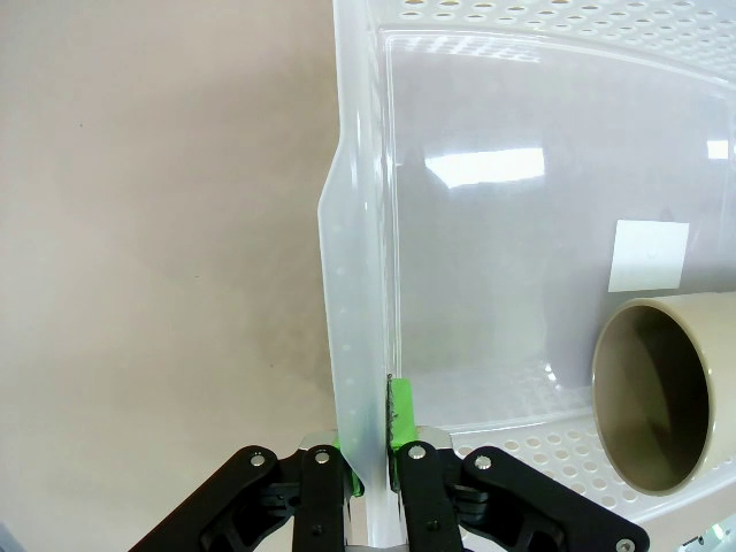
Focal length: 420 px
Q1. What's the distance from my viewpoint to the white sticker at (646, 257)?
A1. Maybe 6.4 inches.

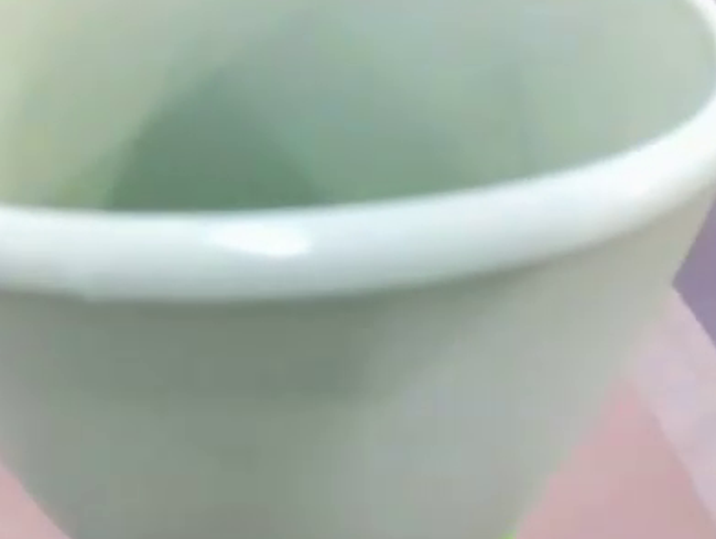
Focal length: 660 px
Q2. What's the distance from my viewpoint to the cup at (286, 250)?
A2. Maybe 1.7 inches.

